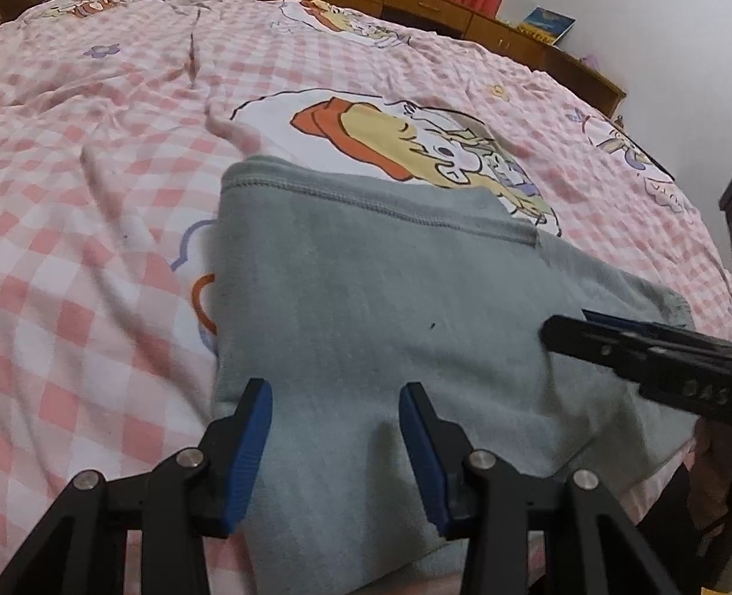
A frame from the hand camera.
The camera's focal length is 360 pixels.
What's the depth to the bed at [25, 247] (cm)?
Somewhere near 11.2 cm.

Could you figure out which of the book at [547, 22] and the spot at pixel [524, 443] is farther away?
The book at [547, 22] is deeper.

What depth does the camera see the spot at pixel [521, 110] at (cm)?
About 58.7 cm.

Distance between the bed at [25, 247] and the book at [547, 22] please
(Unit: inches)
Estimated: 128.9 in.

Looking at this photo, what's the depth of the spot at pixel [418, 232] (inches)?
Somewhere near 6.8 in.

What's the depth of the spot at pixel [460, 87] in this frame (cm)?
I'd say 51.5 cm.

